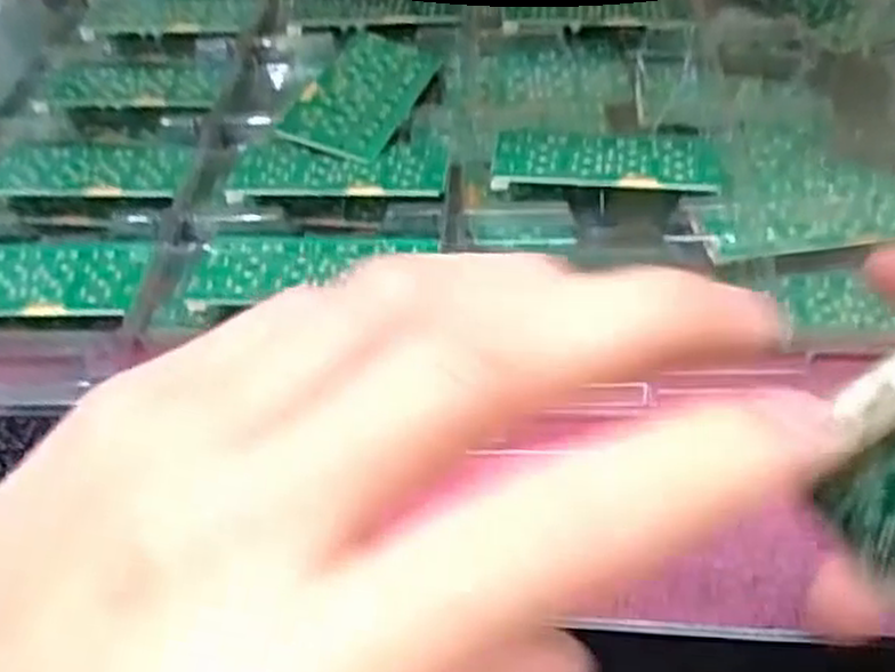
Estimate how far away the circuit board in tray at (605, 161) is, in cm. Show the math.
Endpoints: (492, 159), (718, 162)
Real size ≈ 9.8 cm
Size in pixels = sqrt((718 - 492)^2 + (162 - 159)^2) = 226 px
Focal length ≈ 900 px
Distance from the camera = focal length * real size / size in pixels = 900 * 9.8 / 226 = 39.0 cm
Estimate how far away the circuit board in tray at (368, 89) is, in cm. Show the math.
Endpoints: (404, 43), (322, 150)
Real size ≈ 6.5 cm
Size in pixels = sqrt((404 - 322)^2 + (150 - 43)^2) = 135 px
Distance from the camera = focal length * real size / size in pixels = 900 * 6.5 / 135 = 43.3 cm
